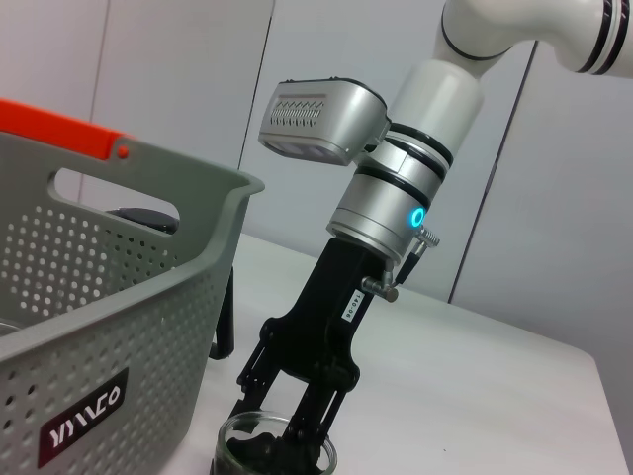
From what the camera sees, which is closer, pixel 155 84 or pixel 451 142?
pixel 451 142

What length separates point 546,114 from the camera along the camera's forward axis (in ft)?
2.792

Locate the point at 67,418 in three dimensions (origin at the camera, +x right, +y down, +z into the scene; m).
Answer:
(-0.101, 0.074, 0.253)

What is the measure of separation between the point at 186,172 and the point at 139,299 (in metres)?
0.186

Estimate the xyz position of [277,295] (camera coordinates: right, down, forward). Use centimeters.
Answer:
(-4.1, 6.8, 75.7)

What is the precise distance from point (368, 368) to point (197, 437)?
0.758ft

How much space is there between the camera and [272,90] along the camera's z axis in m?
0.952

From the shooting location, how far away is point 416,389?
0.606 m

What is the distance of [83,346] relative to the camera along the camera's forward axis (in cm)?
24.8

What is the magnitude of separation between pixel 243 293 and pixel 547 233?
0.453m

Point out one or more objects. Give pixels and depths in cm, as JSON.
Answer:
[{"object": "teacup", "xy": [277, 457], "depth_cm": 37.9}]

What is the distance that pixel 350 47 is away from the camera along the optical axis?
907mm

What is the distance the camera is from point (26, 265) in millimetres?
483

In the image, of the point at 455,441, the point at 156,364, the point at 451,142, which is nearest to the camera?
the point at 156,364

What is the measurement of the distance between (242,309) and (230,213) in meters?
0.353

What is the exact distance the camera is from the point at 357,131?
1.219 ft

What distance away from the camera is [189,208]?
0.439 metres

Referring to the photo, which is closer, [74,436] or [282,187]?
[74,436]
